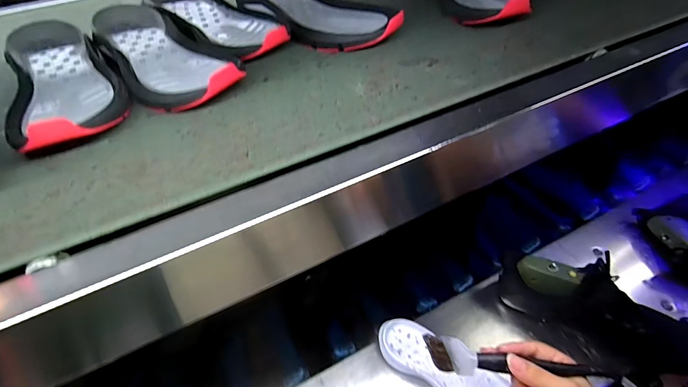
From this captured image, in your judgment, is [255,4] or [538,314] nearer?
[255,4]

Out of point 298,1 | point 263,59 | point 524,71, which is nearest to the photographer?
point 524,71

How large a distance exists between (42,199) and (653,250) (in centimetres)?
96.0

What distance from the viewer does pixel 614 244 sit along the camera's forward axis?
0.795 metres

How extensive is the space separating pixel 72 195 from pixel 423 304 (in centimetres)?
60.1

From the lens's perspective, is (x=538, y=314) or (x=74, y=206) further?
(x=538, y=314)

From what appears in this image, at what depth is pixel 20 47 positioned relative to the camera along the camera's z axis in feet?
1.625

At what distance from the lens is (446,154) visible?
3.154 feet

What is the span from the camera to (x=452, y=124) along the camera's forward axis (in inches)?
14.96

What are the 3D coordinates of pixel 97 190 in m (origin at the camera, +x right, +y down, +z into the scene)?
(-0.234, -0.003, 0.347)

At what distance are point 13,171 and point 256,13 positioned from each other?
0.396 metres

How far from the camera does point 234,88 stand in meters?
0.466

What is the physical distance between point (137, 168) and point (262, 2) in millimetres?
353

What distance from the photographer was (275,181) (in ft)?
1.110

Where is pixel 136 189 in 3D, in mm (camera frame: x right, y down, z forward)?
(-194, -3, 344)

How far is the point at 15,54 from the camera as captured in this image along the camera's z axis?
48.5cm

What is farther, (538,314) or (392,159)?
(538,314)

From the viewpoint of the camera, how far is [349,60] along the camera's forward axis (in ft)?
1.648

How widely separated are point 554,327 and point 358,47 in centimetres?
56.2

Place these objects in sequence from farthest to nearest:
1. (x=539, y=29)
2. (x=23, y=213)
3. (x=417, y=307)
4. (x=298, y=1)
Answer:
1. (x=417, y=307)
2. (x=298, y=1)
3. (x=539, y=29)
4. (x=23, y=213)

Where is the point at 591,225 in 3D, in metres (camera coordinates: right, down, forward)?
(0.532, 0.069, 0.803)

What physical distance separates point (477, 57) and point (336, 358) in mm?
537

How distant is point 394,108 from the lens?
41.8 centimetres
